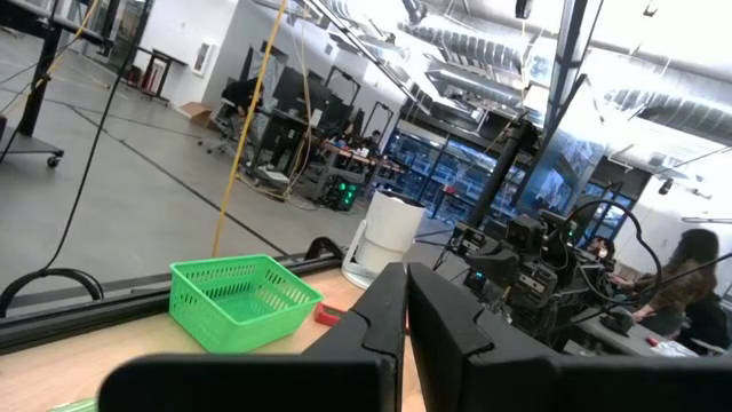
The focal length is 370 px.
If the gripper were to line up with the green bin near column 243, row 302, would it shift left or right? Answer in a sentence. From the hand's current position, the green bin near column 243, row 302 is to the left.
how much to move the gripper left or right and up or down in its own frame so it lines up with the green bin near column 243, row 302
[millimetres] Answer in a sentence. The in-plane displacement from the gripper axis to the green bin near column 243, row 302 amounts to 172mm to the left and 219mm down.
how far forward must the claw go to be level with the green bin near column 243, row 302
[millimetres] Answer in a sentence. Counting only the direction the gripper points, the green bin near column 243, row 302 is ahead of the jaw tips by 308mm.
